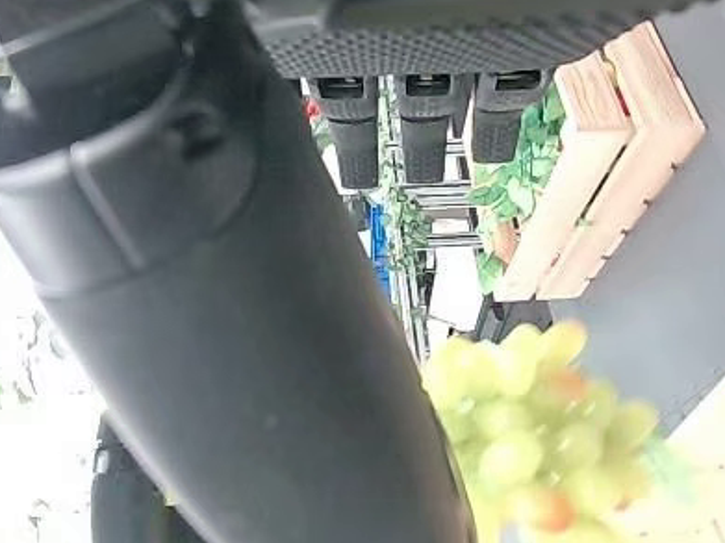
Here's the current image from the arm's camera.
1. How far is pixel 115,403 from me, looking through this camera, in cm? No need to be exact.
around 7 centimetres
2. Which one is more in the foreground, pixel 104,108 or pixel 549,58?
pixel 104,108
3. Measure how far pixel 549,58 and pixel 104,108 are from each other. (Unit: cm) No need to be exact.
around 6 centimetres
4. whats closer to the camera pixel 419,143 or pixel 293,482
pixel 293,482
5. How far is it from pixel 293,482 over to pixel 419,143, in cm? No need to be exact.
around 12 centimetres
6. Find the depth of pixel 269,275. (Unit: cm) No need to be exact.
around 6 centimetres
